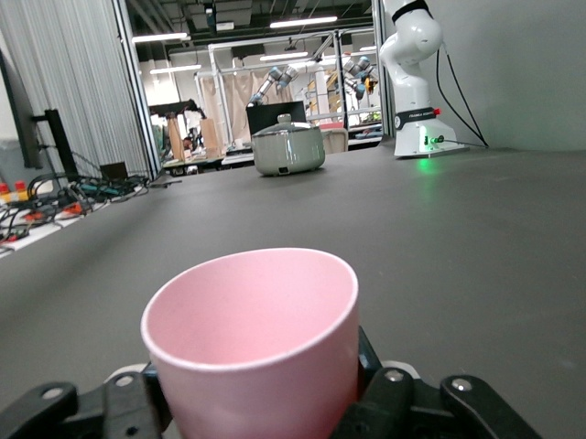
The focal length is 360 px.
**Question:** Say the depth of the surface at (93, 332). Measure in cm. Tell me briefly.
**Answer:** The depth of the surface at (93, 332) is 28.7 cm.

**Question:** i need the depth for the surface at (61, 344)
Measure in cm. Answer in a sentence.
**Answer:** The z-distance from the camera to the surface at (61, 344) is 27.4 cm.

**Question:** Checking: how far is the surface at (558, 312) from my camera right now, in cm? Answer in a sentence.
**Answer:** The picture puts the surface at (558, 312) at a depth of 22.3 cm.

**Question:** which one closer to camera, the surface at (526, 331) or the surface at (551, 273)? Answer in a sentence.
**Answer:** Out of the surface at (526, 331) and the surface at (551, 273), closest to the camera is the surface at (526, 331).

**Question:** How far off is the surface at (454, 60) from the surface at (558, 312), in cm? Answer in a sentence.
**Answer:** The distance separating the surface at (558, 312) and the surface at (454, 60) is roughly 111.0 cm.

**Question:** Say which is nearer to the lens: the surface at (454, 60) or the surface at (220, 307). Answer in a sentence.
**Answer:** Depth-wise, of the surface at (454, 60) and the surface at (220, 307), the nearer is the surface at (220, 307).

